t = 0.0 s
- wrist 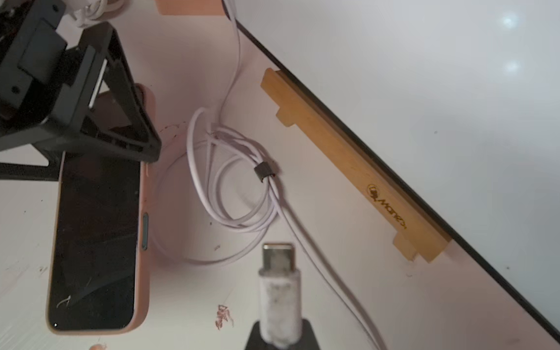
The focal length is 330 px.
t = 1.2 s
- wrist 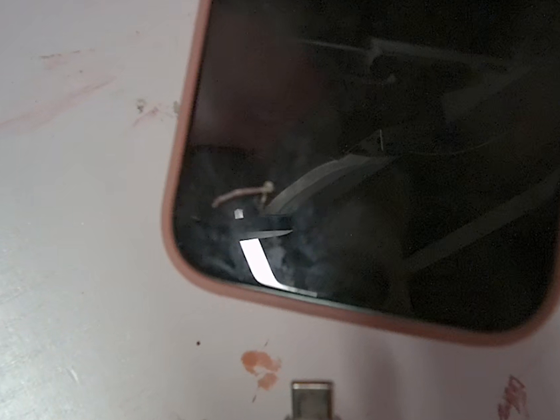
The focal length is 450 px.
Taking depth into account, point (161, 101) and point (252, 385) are 9cm apart.
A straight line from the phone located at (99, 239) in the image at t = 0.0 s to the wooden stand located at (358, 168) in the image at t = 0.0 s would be 18cm long.
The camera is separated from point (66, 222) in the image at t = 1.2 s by 13cm.
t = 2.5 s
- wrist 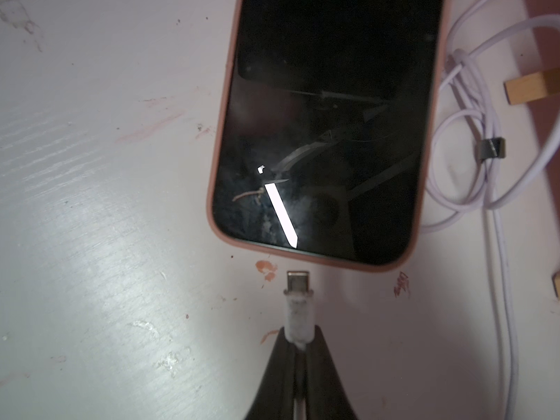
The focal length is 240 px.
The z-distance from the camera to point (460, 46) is 18cm.
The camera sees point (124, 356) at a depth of 12cm.
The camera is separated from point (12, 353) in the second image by 13cm.
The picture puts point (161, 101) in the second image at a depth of 15cm.
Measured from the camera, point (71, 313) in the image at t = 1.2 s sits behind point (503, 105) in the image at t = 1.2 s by 5cm.
